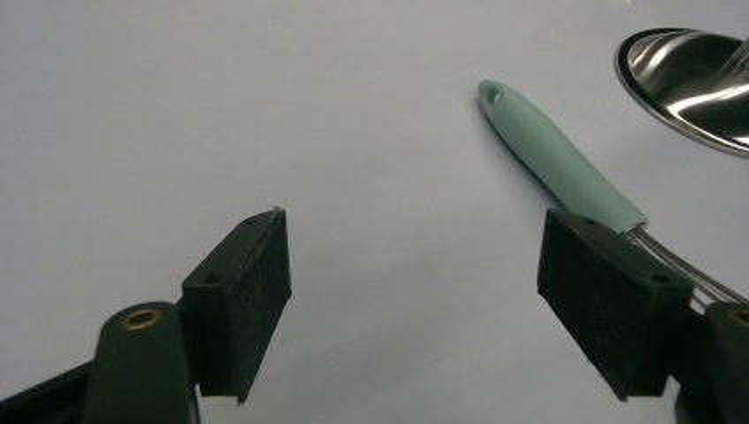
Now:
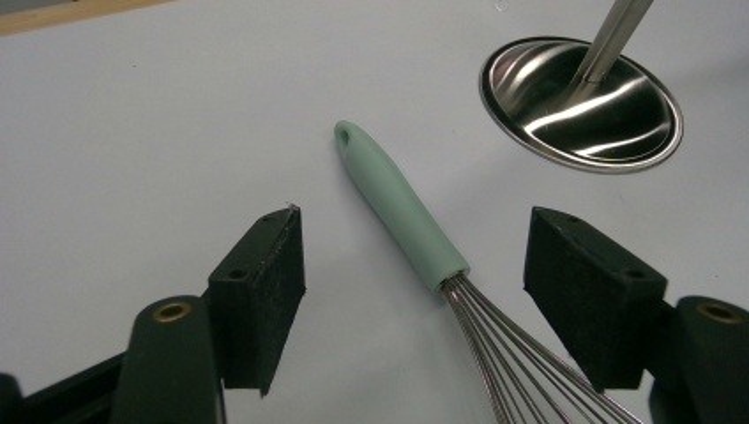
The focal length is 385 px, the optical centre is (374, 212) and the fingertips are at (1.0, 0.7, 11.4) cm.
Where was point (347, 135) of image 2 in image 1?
[495, 93]
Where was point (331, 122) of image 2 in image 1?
[473, 81]
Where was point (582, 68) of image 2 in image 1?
[737, 54]
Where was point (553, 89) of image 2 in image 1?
[703, 72]
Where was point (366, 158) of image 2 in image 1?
[522, 113]
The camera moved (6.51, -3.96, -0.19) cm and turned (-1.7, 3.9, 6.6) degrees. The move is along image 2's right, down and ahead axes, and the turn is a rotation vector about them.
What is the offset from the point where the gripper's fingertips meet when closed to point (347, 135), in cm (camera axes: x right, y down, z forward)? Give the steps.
In image 1: (495, 93)
Lens distortion: small
With the camera's turn undone = (495, 93) rotated by (1.7, -3.9, -6.6) degrees = (453, 71)
Shift in x = 453 − 347 = 106 px
Pixels from centre = 453 − 374 = 79 px
Depth = (focal length × move right − pixels from centre × move ahead) ÷ shift = (385 × 6.51 − 79 × (-0.19)) ÷ 106 = (2506.35 − (-15.01)) ÷ 106 = 2521.36 ÷ 106 = 23.8 cm
Right of the camera = (x − centre x) × depth ÷ focal length = (347 − 374) × 23.8 ÷ 385 = -1.7 cm
Down from the camera = (y − centre y) × depth ÷ focal length = (135 − 212) × 23.8 ÷ 385 = -4.8 cm
From the fingertips = (right, down, depth) − fingertips = (-1.7, -4.8, 23.8) − (1.0, 0.7, 11.4) = (-2.7, -5.5, 12.4) cm
Between the fingers? no
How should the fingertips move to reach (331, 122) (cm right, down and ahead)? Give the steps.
In image 1: (473, 81)
Lens distortion: small
With the camera's turn undone = (473, 81) rotated by (1.7, -3.9, -6.6) degrees = (430, 61)
Shift in x = 430 − 331 = 99 px
Pixels from centre = 430 − 374 = 56 px
Depth = (focal length × move right − pixels from centre × move ahead) ÷ shift = (385 × 6.51 − 56 × (-0.19)) ÷ 99 = (2506.35 − (-10.64)) ÷ 99 = 2516.99 ÷ 99 = 25.4 cm
Right of the camera = (x − centre x) × depth ÷ focal length = (331 − 374) × 25.4 ÷ 385 = -2.8 cm
Down from the camera = (y − centre y) × depth ÷ focal length = (122 − 212) × 25.4 ÷ 385 = -5.9 cm
From the fingertips = (right, down, depth) − fingertips = (-2.8, -5.9, 25.4) − (1.0, 0.7, 11.4) = (-3.8, -6.6, 14.0) cm
Between the fingers? no
